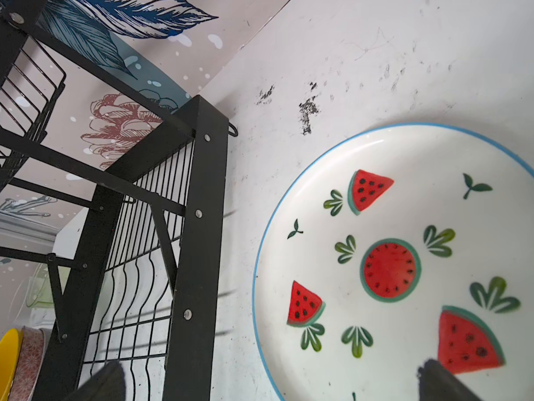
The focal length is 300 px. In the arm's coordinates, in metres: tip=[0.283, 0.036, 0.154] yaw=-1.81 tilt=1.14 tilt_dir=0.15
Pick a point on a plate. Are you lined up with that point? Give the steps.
Plate: pixel (420, 257)
Where the gripper would land if lowered straight down: (399, 380)
Gap right in the image ≈ 0.029 m
Gap up in the image ≈ 0.065 m
Image right, in the arm's axes = (cos(yaw), sin(yaw)) = (cos(-1.81), sin(-1.81)) = (-0.237, -0.972)
Image up, in the arm's axes = (-sin(yaw), cos(yaw)) = (0.972, -0.237)
Move = gap right × image right + gap up × image up = 0.029 × (-0.237, -0.972) + 0.065 × (0.972, -0.237) = (0.056, -0.044) m
Target = tip + move = (0.283, 0.036) + (0.056, -0.044) = (0.339, -0.008) m
Distance to move = √(0.056² + (-0.044)²) = 0.071 m
Lined up (within 0.02 m)? 0.071 ≥ 0.02, so no
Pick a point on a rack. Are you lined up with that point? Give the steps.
Rack: pixel (135, 307)
Where the gripper would land if lowered straight down: (399, 380)
Gap right in the image ≈ -0.332 m
Gap up in the image ≈ 0.088 m
Image right, in the arm's axes = (cos(yaw), sin(yaw)) = (cos(-1.81), sin(-1.81)) = (-0.237, -0.972)
Image up, in the arm's axes = (-sin(yaw), cos(yaw)) = (0.972, -0.237)
Move = gap right × image right + gap up × image up = -0.332 × (-0.237, -0.972) + 0.088 × (0.972, -0.237) = (0.164, 0.302) m
Target = tip + move = (0.283, 0.036) + (0.164, 0.302) = (0.447, 0.338) m
Distance to move = √(0.164² + 0.302²) = 0.344 m
Lined up (within 0.02 m)? 0.344 ≥ 0.02, so no
